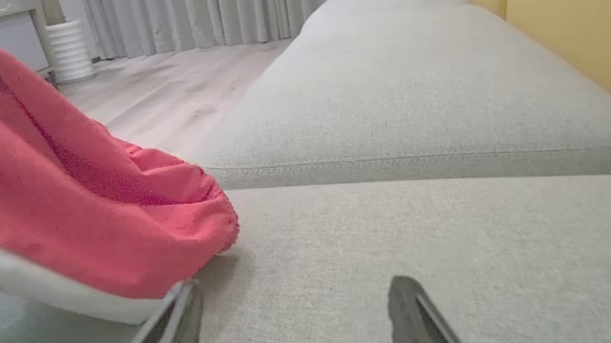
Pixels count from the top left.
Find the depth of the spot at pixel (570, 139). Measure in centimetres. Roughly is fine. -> 51 centimetres
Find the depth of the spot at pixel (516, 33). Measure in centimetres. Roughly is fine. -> 94 centimetres
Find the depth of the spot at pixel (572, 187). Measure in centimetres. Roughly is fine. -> 34 centimetres
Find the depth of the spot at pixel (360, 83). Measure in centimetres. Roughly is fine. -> 69 centimetres
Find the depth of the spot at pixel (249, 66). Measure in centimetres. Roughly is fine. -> 295 centimetres
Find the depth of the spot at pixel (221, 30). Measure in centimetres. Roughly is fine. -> 377 centimetres
